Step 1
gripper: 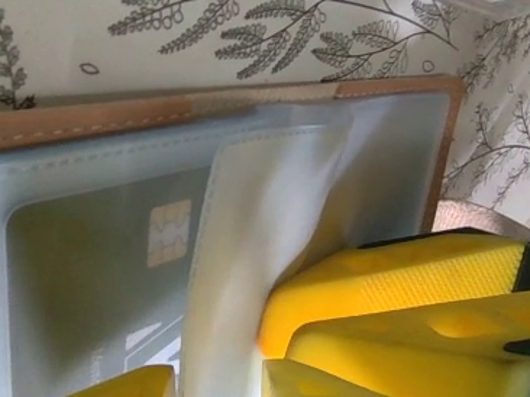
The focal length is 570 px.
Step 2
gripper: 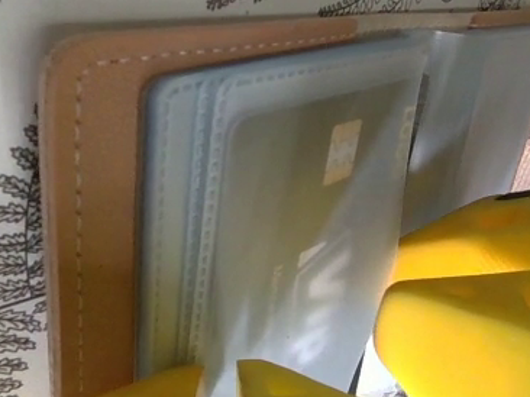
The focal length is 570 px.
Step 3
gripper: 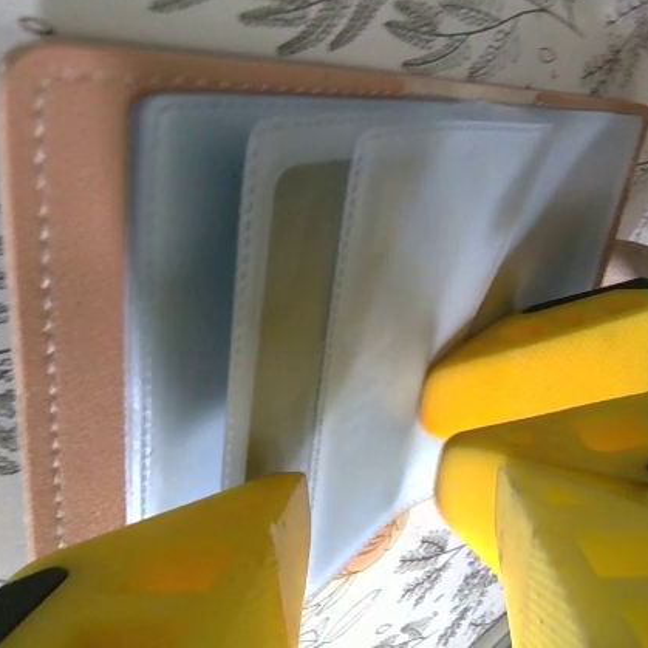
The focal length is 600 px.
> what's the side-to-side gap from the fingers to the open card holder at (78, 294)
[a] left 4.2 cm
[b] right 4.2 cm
[a] left 4.2 cm
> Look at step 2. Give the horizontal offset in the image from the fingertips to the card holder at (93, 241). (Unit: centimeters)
left 1.7 cm
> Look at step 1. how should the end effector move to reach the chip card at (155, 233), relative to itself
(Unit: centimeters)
left 1.2 cm, up 1.9 cm, forward 1.9 cm
